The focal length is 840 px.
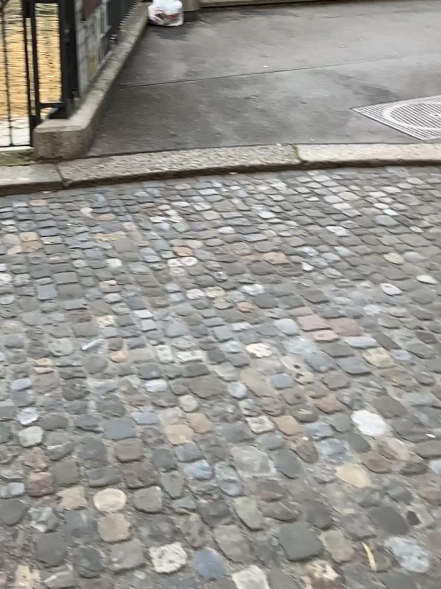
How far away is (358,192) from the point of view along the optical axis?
452cm

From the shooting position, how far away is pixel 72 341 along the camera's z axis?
3.02m

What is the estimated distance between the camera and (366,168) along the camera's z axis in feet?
16.0

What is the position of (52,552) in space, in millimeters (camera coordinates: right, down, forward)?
(-408, 624, 2069)

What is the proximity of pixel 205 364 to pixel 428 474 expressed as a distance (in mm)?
843

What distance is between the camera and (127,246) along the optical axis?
382cm

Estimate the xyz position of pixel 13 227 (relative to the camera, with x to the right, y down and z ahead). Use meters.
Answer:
(-1.01, -0.33, 4.03)

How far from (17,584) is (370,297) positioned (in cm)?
186

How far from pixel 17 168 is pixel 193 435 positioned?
273 cm

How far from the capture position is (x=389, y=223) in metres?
4.10

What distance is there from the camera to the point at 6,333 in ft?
10.0

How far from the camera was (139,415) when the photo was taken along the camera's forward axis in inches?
103

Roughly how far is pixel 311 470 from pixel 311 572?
38 centimetres

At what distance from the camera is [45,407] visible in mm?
2635

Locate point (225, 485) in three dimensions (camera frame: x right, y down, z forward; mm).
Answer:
(11, 512, 2310)

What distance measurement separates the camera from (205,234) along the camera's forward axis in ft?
13.0
